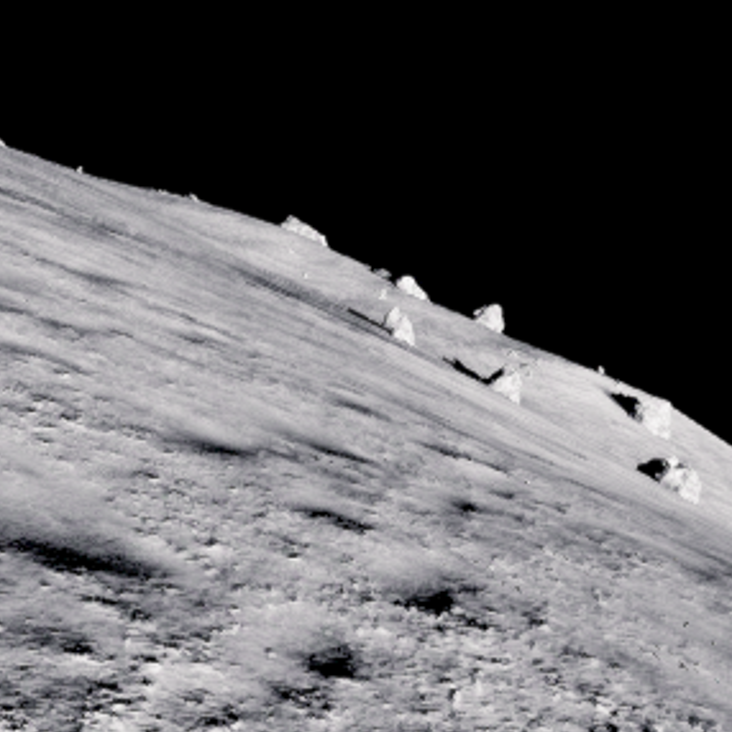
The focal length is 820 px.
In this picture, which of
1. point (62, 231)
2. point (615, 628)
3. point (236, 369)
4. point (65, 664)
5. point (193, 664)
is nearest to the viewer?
point (65, 664)

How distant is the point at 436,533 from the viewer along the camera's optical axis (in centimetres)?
686

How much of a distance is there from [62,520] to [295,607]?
4.50 ft

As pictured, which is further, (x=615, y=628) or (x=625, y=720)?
(x=615, y=628)

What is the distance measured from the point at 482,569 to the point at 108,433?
117 inches

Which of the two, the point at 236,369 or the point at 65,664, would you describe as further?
the point at 236,369

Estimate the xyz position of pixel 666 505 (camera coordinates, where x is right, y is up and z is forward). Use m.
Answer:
(5.22, -2.54, 16.33)

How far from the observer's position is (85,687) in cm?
311

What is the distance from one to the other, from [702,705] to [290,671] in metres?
3.04

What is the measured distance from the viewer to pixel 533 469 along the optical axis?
11.7 meters

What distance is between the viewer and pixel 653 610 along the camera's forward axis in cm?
734

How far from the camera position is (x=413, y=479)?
833 centimetres

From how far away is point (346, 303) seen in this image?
74.2 m

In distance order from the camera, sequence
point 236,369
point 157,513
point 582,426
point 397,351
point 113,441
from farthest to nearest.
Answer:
point 582,426
point 397,351
point 236,369
point 113,441
point 157,513

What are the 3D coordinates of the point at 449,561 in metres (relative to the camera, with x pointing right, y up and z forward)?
(0.55, -1.45, 6.28)

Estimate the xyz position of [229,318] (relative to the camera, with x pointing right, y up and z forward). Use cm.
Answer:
(-219, 73, 1261)

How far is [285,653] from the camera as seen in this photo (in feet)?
13.1

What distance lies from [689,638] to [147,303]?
7.47 m

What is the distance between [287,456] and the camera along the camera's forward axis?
724 centimetres

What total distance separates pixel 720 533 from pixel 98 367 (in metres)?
12.5

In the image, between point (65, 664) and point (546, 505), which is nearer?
point (65, 664)

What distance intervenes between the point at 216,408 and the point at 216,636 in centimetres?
398

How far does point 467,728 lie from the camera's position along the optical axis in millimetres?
4107
